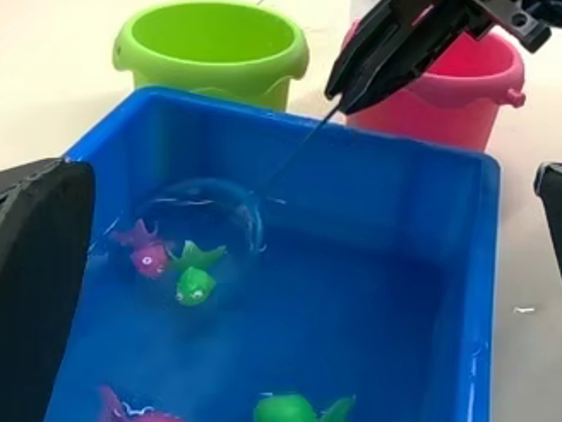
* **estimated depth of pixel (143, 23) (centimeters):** 41.1
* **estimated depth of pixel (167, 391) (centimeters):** 28.2
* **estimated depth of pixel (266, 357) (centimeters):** 30.0
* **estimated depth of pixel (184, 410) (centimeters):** 27.5
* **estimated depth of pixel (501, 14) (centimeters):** 26.6
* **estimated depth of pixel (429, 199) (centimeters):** 32.5
